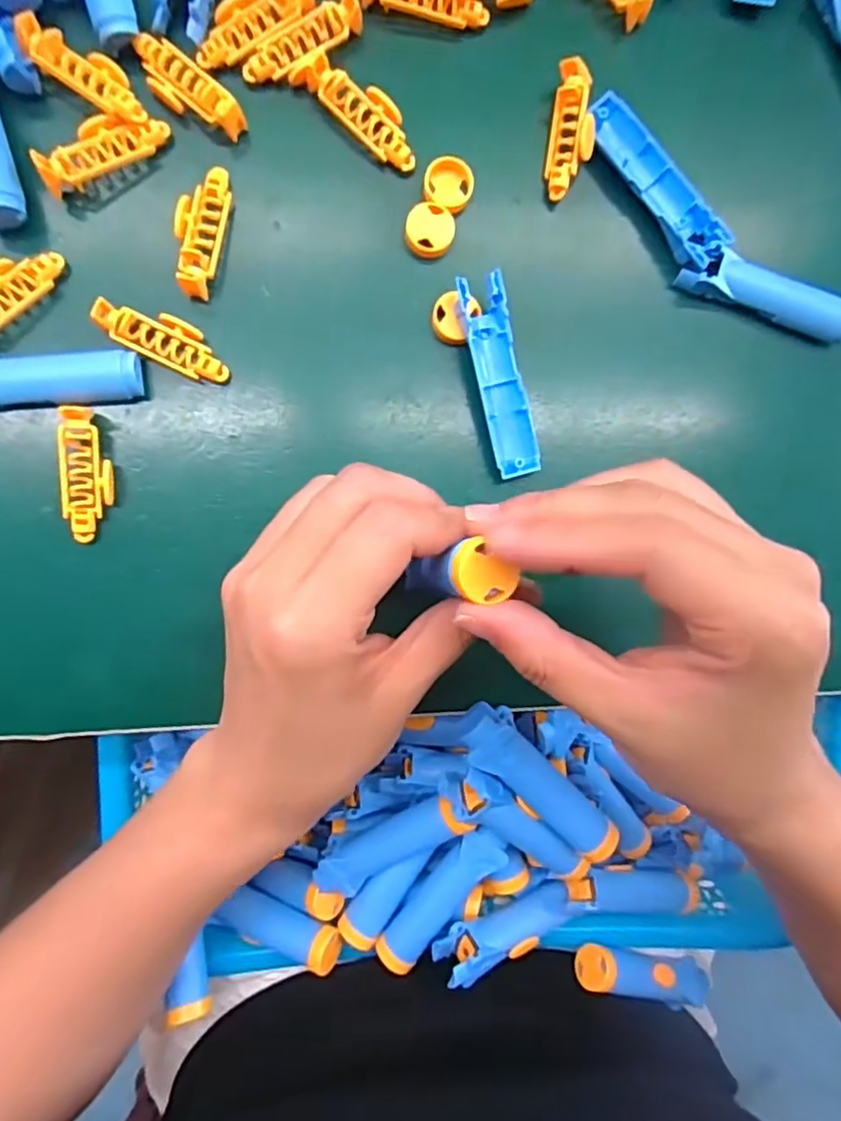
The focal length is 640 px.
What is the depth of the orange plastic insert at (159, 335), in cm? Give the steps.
Opposite edges: (91, 307), (230, 372)
True size ~ 5.8 cm
Size in the image = sqrt((230 - 91)**2 + (372 - 307)**2) = 153 px
Distance = focal length * true size / size in the image = 640 * 5.8 / 153 = 24.3 cm
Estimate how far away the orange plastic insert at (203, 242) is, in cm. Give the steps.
Opposite edges: (215, 166), (186, 295)
True size ~ 5.0 cm
Size in the image = sqrt((215 - 186)**2 + (295 - 166)**2) = 132 px
Distance = focal length * true size / size in the image = 640 * 5.0 / 132 = 24.2 cm
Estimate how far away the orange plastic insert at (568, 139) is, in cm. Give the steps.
Opposite edges: (579, 56), (557, 204)
True size ~ 5.9 cm
Size in the image = sqrt((579 - 557)**2 + (204 - 56)**2) = 150 px
Distance = focal length * true size / size in the image = 640 * 5.9 / 150 = 25.2 cm
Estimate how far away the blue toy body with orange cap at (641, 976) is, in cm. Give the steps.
Opposite edges: (573, 968), (710, 984)
True size ~ 6.7 cm
Size in the image = sqrt((710 - 573)**2 + (984 - 968)**2) = 138 px
Distance = focal length * true size / size in the image = 640 * 6.7 / 138 = 31.1 cm
